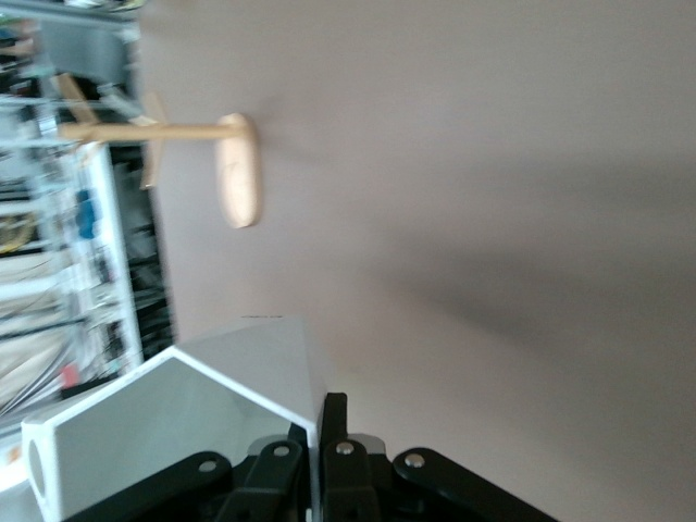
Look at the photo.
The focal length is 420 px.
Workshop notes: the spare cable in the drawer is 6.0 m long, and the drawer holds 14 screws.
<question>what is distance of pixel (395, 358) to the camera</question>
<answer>Estimated at 0.57 metres.</answer>
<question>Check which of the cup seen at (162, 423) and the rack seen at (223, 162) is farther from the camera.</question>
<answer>The rack is deeper.</answer>
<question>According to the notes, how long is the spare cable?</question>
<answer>6.0 m</answer>
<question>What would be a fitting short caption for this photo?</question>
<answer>Robot gripper's view of a workspace</answer>
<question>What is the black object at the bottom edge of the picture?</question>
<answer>A gripper</answer>
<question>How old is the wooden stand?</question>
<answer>The photo can't show how old the wooden stand is.</answer>
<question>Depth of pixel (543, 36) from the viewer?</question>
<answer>Estimated at 0.33 metres.</answer>
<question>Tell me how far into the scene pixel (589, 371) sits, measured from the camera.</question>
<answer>The camera is 0.35 metres from pixel (589, 371).</answer>
